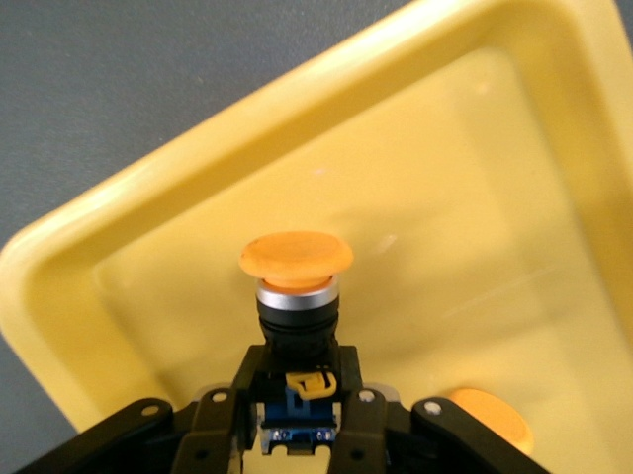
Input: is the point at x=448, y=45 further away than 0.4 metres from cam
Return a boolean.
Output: false
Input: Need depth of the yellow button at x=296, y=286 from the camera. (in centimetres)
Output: 13.0 centimetres
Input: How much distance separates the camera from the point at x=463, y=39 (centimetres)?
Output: 14.7 centimetres
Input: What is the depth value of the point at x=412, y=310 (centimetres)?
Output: 18.6 centimetres
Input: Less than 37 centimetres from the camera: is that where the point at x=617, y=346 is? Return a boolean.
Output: true
